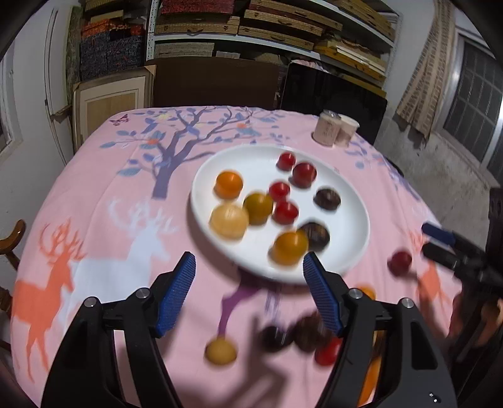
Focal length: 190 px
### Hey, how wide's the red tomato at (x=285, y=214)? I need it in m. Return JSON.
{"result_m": 0.030}

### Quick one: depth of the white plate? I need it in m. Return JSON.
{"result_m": 0.262}

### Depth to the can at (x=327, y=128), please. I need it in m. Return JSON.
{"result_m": 0.453}

